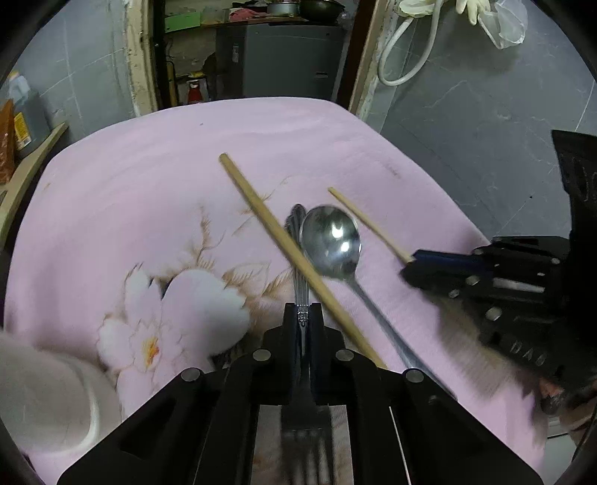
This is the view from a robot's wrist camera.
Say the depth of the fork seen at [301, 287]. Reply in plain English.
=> Looking through the camera, the fork seen at [301, 287] is about 13.0 cm away.
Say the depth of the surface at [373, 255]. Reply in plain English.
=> Looking through the camera, the surface at [373, 255] is about 14.7 cm away.
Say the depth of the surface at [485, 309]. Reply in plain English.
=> Looking through the camera, the surface at [485, 309] is about 8.1 cm away.
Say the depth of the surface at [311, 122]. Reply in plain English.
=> Looking through the camera, the surface at [311, 122] is about 23.8 cm away.
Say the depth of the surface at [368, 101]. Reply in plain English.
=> Looking through the camera, the surface at [368, 101] is about 67.8 cm away.
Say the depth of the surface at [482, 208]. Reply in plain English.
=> Looking through the camera, the surface at [482, 208] is about 51.8 cm away.
